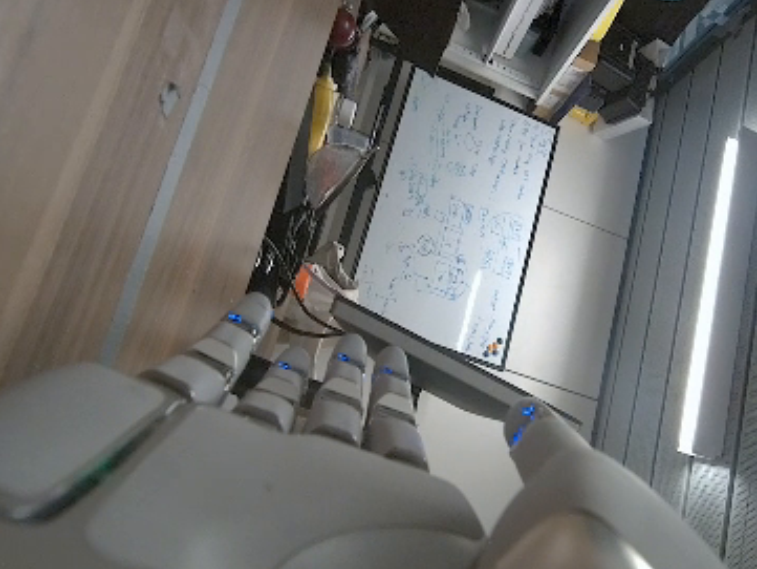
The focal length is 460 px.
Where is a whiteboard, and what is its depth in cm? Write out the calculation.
Position in the image: (441, 267)
Edges: (379, 195), (530, 239)
Size in the image = sqrt((530 - 379)^2 + (239 - 195)^2) = 157 px
Real size: about 75.6 cm
Depth = focal length * real size / size in the image = 460 * 75.6 / 157 = 221.5 cm
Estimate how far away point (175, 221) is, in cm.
27.6
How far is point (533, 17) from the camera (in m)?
2.304
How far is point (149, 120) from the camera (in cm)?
21.9
